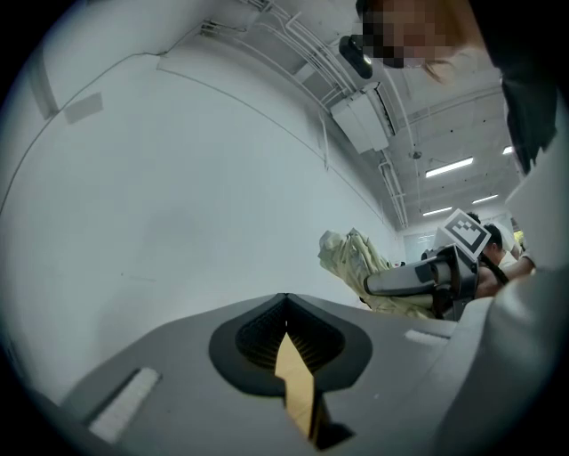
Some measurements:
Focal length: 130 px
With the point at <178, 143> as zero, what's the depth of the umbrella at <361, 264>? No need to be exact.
-0.3 m

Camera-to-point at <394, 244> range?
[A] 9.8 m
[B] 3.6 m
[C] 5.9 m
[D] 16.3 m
B

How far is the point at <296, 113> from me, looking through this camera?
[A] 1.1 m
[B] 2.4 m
A

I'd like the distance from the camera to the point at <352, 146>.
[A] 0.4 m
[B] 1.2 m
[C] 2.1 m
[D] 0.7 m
C

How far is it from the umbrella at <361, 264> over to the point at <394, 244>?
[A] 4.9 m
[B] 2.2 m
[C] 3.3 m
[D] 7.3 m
A

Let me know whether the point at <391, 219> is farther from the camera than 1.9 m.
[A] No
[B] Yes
B

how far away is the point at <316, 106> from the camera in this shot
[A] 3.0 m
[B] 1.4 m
B

